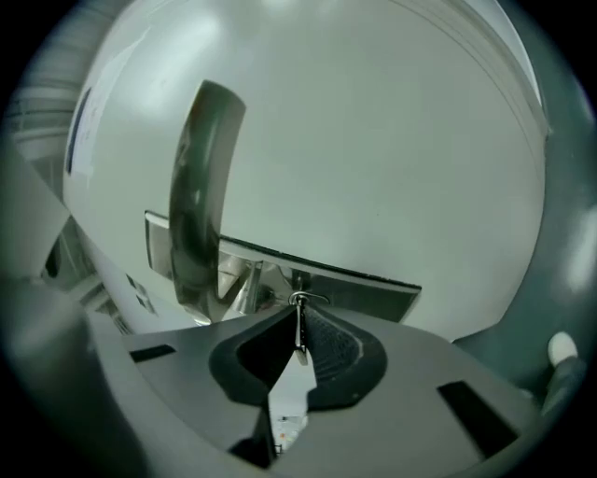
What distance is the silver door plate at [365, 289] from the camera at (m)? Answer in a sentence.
The silver door plate at [365, 289] appears at a camera distance of 0.139 metres.
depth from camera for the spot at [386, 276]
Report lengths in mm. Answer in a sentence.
Looking through the camera, the spot at [386, 276] is about 134 millimetres away.
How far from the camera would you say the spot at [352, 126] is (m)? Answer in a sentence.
The distance between the lens and the spot at [352, 126] is 0.093 metres.
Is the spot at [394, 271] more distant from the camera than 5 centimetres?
Yes
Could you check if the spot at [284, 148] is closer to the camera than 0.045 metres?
No
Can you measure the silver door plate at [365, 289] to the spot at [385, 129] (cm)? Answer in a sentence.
distance from the silver door plate at [365, 289] to the spot at [385, 129] is roughly 15.6 centimetres
